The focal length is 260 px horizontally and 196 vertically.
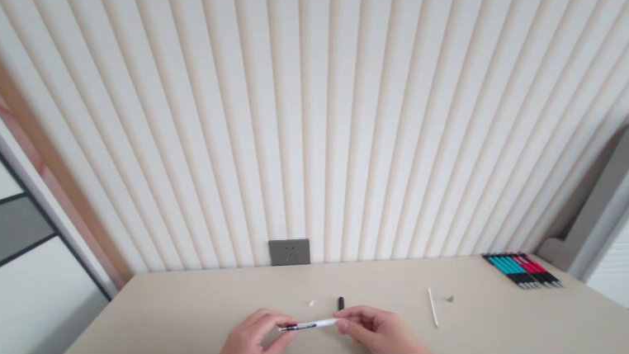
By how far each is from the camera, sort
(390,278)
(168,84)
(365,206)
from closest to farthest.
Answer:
(168,84)
(390,278)
(365,206)

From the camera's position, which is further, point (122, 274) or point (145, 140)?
point (122, 274)

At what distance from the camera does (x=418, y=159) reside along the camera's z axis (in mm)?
1259

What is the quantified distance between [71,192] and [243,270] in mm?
372

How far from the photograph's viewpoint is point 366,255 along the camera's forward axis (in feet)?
4.83

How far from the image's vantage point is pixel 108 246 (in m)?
0.52

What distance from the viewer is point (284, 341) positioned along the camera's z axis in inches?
11.46

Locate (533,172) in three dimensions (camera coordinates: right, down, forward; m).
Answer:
(0.428, -0.009, 0.528)

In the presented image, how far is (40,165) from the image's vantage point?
439mm

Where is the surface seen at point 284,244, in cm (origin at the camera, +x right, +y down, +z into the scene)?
(-6.5, 19.1, 53.4)

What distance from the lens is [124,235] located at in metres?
0.51

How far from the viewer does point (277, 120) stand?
111.2 centimetres

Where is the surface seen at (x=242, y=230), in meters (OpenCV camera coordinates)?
(-0.149, 0.144, 0.518)

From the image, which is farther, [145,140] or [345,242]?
[345,242]

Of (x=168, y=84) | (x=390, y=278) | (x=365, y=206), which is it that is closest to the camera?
(x=168, y=84)

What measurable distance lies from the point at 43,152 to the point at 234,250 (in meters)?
0.38

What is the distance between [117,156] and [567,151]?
0.80 metres

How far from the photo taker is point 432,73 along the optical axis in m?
1.09

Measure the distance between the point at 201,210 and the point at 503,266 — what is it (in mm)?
668

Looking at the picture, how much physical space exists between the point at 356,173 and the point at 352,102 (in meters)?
0.39

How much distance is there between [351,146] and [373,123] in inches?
5.90

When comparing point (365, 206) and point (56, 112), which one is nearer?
point (56, 112)

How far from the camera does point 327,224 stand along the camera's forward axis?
1365 millimetres
